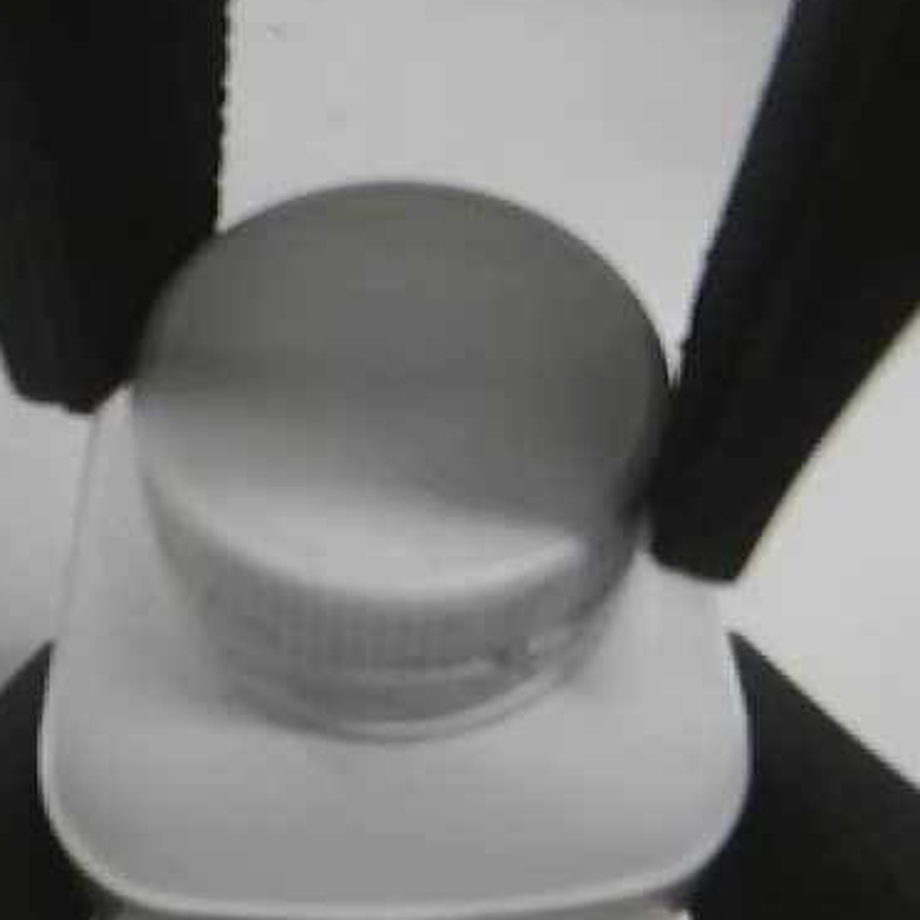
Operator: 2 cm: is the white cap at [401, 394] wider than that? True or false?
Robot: True.
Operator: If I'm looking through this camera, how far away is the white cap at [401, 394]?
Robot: The depth is 0.081 m.
